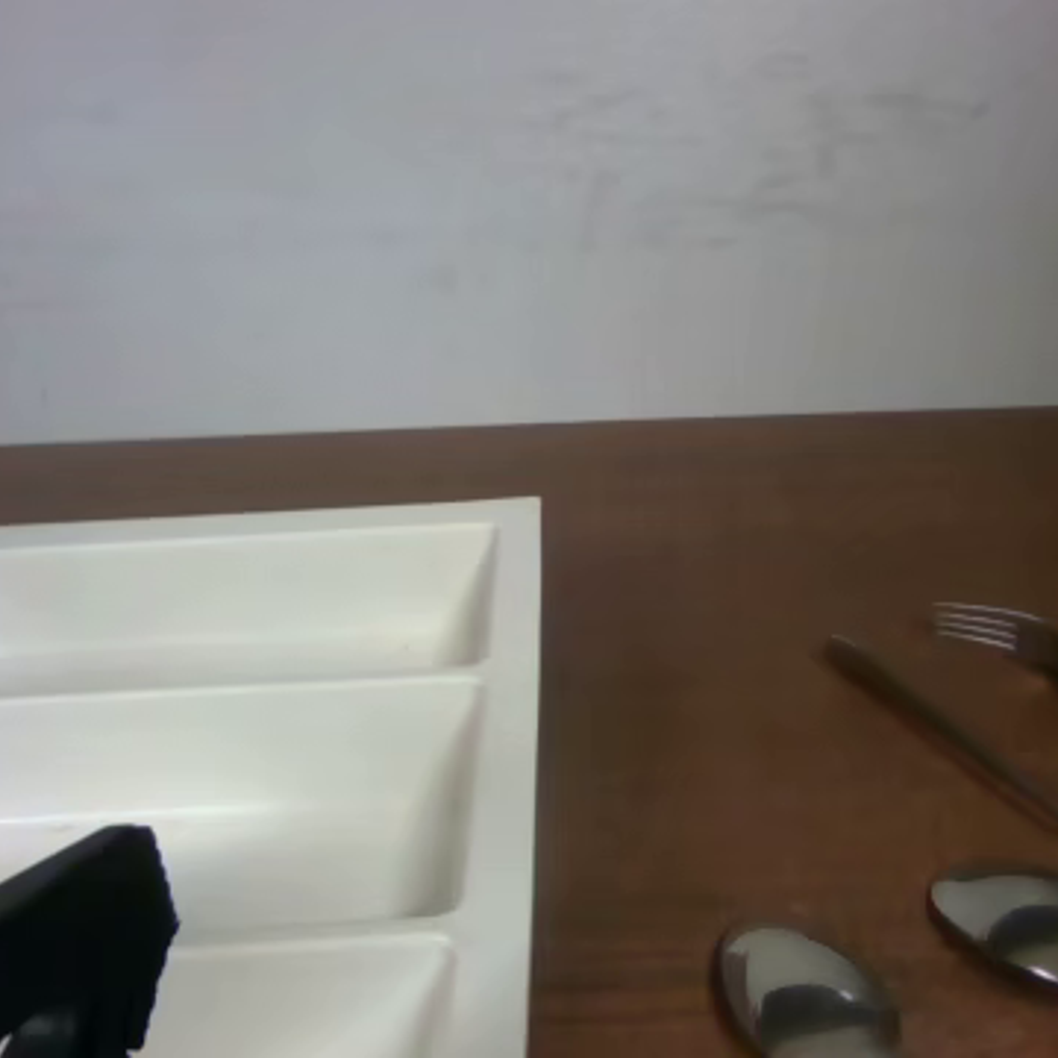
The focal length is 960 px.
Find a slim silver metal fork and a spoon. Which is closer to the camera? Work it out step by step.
Slim silver metal fork: at (988, 627), depth ≈ 41.3 cm
Spoon: at (812, 1009), depth ≈ 26.3 cm
Comparison: 26.3 < 41.3
Answer: spoon
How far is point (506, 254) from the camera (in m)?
0.57
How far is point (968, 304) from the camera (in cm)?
58.5
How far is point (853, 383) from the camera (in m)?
0.61
